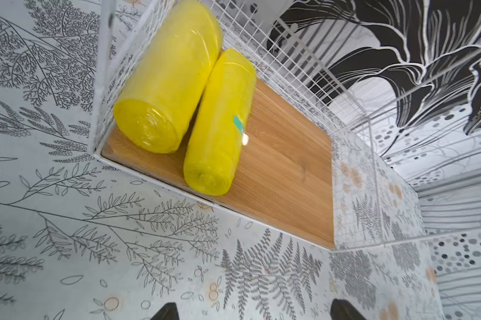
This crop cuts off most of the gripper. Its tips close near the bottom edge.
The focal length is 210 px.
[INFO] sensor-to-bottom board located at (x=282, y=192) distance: 10.5 inches.
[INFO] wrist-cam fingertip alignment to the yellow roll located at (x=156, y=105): Left by 2.6 inches, up by 2.8 inches.
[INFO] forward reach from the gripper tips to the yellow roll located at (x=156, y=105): 3.6 inches.
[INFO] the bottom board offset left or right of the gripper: Right by 1.4 inches.
